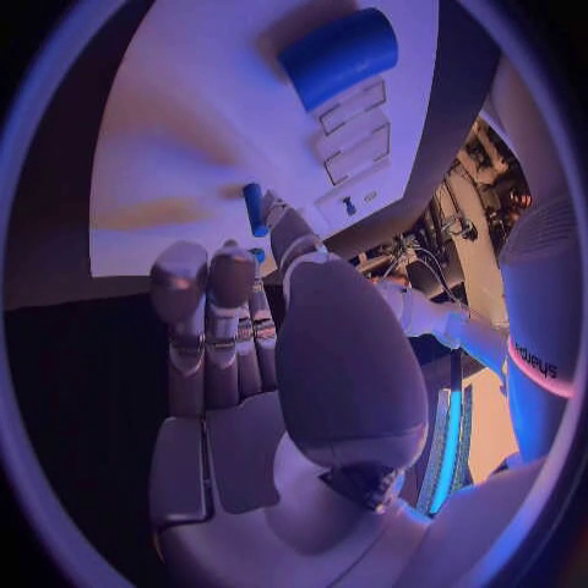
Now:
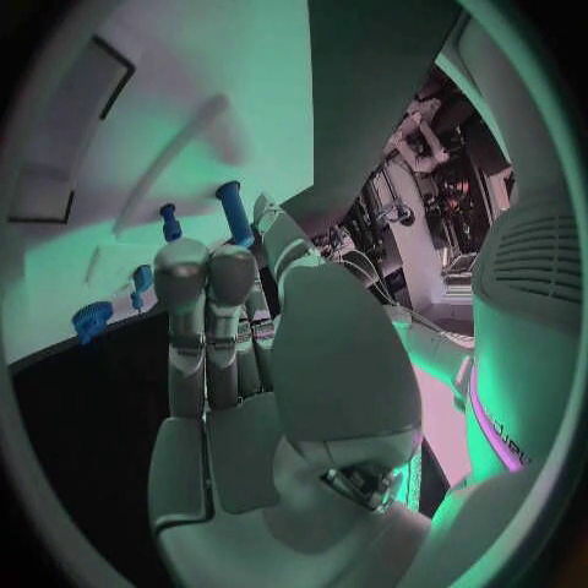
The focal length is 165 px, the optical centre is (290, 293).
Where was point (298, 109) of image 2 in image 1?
[408, 162]
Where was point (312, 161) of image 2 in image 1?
[406, 184]
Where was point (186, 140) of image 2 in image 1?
[372, 170]
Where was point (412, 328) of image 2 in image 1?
[468, 321]
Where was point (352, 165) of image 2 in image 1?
[425, 186]
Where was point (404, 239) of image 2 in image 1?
[467, 254]
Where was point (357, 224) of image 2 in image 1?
[425, 234]
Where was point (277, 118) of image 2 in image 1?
[400, 165]
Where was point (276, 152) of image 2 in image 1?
[393, 179]
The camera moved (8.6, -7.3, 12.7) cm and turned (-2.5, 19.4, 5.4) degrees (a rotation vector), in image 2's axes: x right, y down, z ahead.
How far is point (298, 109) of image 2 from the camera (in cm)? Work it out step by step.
Match in image 1: (408, 162)
Lens distortion: too large to triangulate
Depth by eye ≈ 8.8 cm
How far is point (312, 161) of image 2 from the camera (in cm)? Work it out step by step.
Match in image 1: (406, 184)
Lens distortion: too large to triangulate
Depth by eye ≈ 16.0 cm
